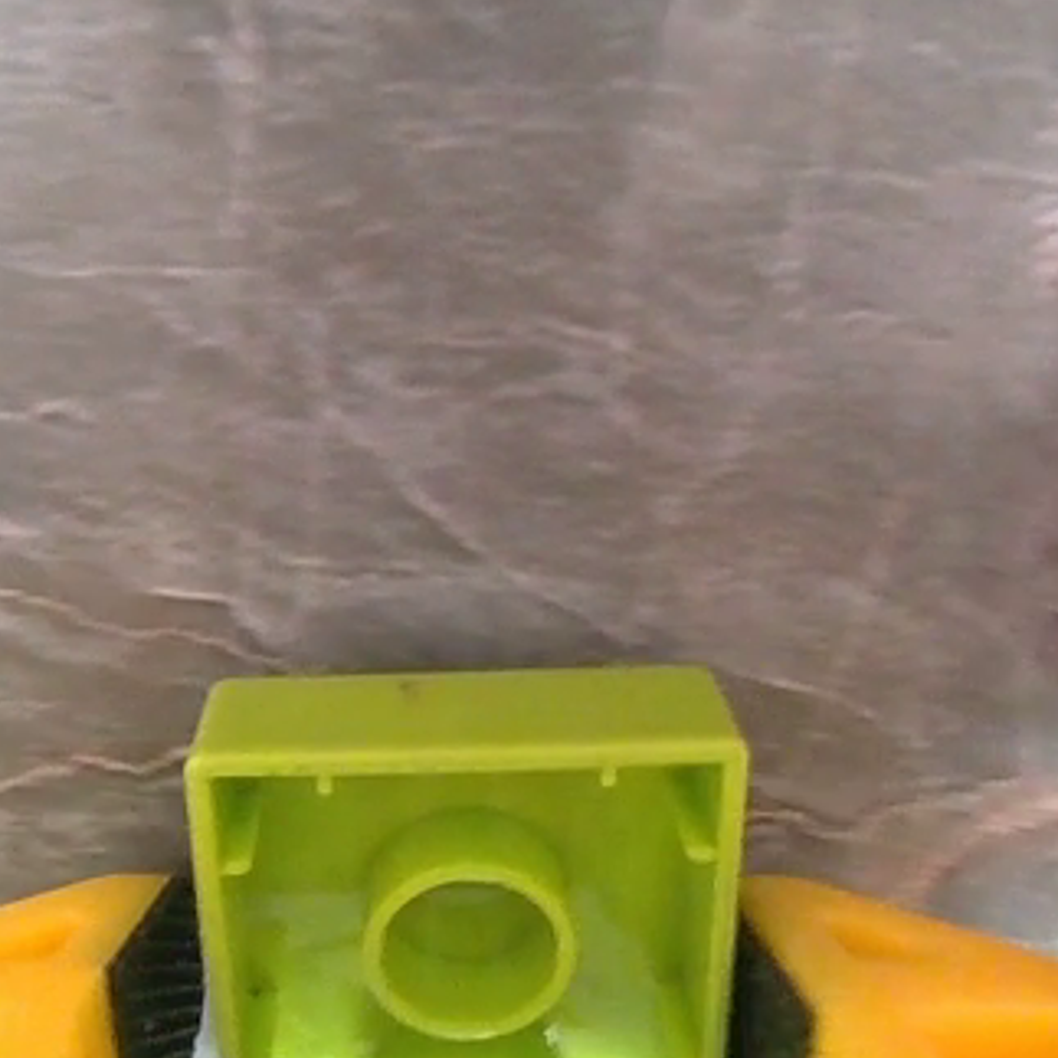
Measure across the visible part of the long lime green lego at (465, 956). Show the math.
Physical size ≈ 3.2 cm
Edge pixels: (207, 956), (728, 956)
Apparent size = 728 - 207 = 521 px
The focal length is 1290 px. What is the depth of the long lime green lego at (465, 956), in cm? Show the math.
Depth = focal length · physical size / apparent size = 1290 · 3.2 / 521 = 7.9 cm
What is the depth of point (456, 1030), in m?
0.080
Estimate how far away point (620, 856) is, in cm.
8.2
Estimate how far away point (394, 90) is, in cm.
7.4
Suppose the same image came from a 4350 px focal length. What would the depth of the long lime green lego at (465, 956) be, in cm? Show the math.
Depth = focal length · physical size / apparent size = 4350 · 3.2 / 521 = 26.7 cm
